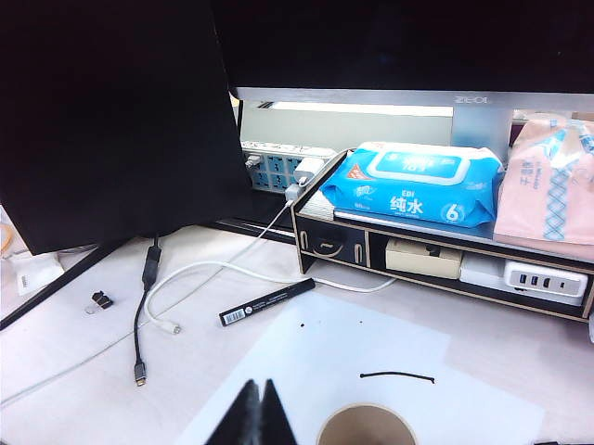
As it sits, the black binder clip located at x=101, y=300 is 2 centimeters tall.
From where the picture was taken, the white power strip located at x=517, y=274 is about 46 centimeters away.
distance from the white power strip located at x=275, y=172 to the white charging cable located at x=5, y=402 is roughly 54 centimeters
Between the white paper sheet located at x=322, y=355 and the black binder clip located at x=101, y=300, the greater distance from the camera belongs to the black binder clip.
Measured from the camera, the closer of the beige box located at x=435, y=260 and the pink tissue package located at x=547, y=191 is the pink tissue package.
